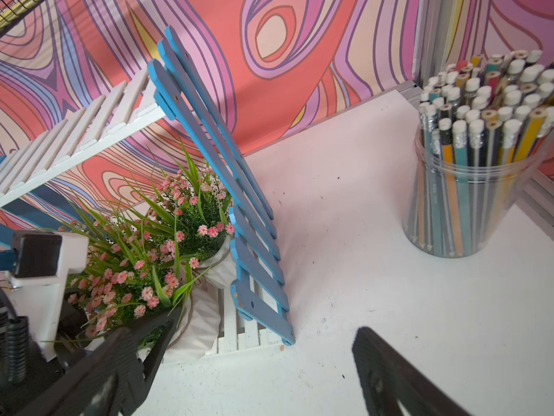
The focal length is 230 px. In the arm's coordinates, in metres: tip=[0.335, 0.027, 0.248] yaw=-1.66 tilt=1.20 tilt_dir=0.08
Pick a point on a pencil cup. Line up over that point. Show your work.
Pencil cup: pixel (463, 198)
Spot straight below the gripper: (329, 392)
Gap right in the picture ~ 0.158 m
Gap up in the picture ~ 0.120 m
Picture right, in the arm's axes = (cos(yaw), sin(yaw)) = (cos(-1.66), sin(-1.66)) = (-0.089, -0.996)
Picture up, in the arm's axes = (-sin(yaw), cos(yaw)) = (0.996, -0.089)
Move = gap right * picture right + gap up * picture up = 0.158 * (-0.089, -0.996) + 0.120 * (0.996, -0.089) = (0.105, -0.168) m
New position = tip + move = (0.335, 0.027) + (0.105, -0.168) = (0.440, -0.141) m
Length of the move = sqrt(0.105**2 + (-0.168)**2) = 0.198 m
Lined up already (within 0.02 m)? 0.198 >= 0.02, so no
